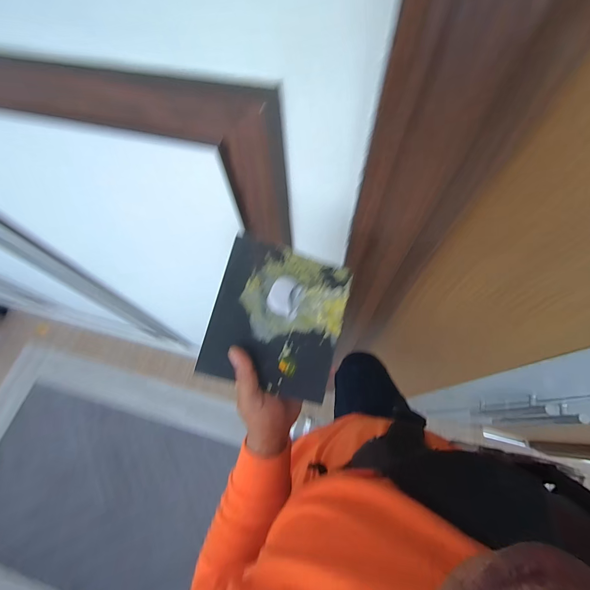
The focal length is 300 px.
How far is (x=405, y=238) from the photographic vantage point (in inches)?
18.75

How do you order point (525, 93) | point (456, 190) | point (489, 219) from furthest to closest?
point (489, 219) > point (456, 190) > point (525, 93)

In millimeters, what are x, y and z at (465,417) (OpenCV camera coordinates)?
(943, 675, 1669)

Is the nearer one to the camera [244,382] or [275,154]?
[244,382]

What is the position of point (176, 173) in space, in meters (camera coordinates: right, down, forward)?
(-0.575, -0.589, 1.463)

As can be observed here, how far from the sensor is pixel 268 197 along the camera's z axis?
50.8 centimetres

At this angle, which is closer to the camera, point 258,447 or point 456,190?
point 258,447

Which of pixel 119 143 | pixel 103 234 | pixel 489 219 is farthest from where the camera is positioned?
pixel 103 234

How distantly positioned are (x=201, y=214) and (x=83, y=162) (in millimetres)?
622

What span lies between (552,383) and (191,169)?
1829mm

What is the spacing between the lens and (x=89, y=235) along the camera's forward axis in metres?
1.395

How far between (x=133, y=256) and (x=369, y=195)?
156.7 centimetres

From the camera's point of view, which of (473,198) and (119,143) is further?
(119,143)

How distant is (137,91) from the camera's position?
14.78 inches

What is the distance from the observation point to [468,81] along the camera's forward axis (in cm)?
26.0

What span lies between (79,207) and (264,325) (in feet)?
4.334

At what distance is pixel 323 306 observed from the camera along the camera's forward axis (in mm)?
369

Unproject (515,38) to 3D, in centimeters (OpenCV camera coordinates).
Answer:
(16.6, -19.3, 22.7)

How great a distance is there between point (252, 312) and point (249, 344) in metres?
0.037

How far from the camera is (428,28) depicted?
0.221m

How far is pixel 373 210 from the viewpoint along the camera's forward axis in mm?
415

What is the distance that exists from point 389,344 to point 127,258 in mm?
1401

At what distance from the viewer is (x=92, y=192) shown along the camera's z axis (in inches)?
50.55
